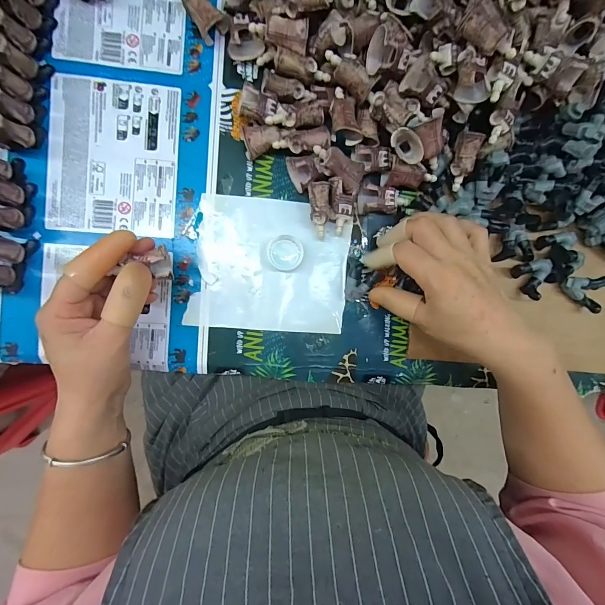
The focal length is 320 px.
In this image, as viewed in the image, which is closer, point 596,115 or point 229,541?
point 229,541

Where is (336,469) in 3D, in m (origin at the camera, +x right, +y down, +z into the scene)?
(0.023, 0.114, 0.222)

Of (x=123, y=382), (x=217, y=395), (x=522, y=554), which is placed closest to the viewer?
(x=522, y=554)

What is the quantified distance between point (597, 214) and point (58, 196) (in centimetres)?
50.2

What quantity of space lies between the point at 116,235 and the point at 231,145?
0.14 meters

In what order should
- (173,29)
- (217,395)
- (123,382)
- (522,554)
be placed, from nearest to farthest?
(522,554) → (123,382) → (173,29) → (217,395)

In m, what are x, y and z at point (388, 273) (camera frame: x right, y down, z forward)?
(0.083, -0.028, 0.315)

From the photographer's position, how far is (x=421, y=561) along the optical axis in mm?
172

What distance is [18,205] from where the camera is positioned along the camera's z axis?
273mm

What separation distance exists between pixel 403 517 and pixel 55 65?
438mm

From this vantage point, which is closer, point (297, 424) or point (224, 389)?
point (297, 424)

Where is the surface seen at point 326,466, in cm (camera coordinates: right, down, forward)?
(1.6, 11.4, 22.5)

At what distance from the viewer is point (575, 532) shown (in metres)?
0.24

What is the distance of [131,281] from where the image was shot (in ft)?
0.77

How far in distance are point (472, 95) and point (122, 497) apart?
0.47 metres

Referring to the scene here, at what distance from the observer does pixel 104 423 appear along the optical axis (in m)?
0.26

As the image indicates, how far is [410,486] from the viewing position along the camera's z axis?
20.9 cm

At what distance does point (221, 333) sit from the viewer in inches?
11.93

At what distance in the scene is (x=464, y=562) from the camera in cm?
17.3

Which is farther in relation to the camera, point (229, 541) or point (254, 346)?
point (254, 346)

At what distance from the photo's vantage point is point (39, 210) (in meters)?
0.28

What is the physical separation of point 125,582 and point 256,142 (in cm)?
32.2

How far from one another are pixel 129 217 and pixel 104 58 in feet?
0.46
